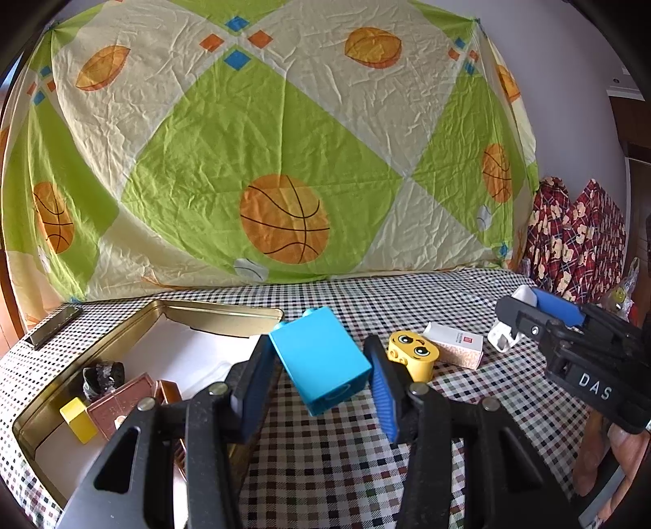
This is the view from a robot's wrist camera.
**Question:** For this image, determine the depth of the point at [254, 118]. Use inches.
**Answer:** 13.5

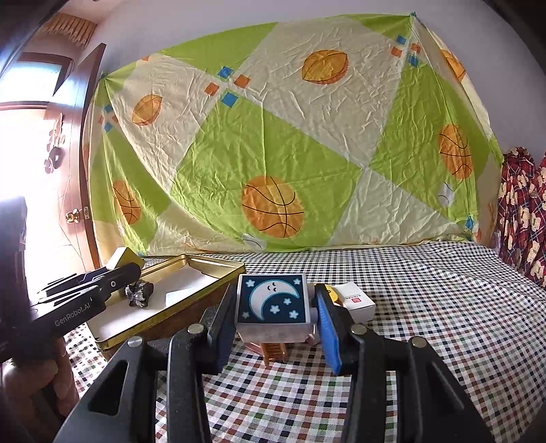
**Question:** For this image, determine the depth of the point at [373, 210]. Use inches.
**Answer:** 18.9

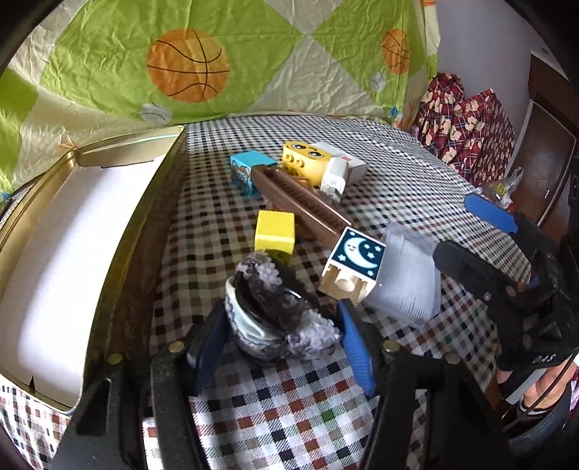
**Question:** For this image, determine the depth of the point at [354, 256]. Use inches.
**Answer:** 5.1

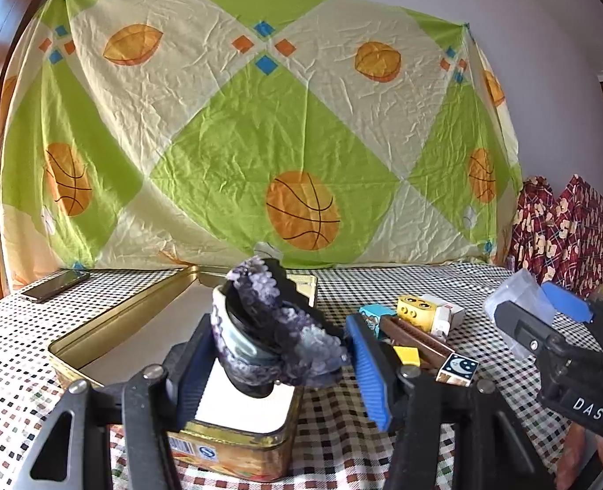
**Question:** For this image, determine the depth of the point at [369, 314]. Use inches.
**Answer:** 12.4

